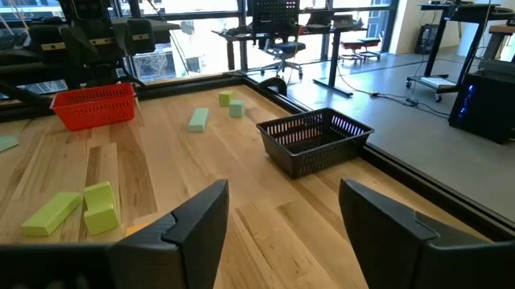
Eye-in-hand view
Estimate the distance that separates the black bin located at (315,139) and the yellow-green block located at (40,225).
16.4 inches.
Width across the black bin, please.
6.7 inches.
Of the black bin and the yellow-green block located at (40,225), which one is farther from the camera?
The black bin.
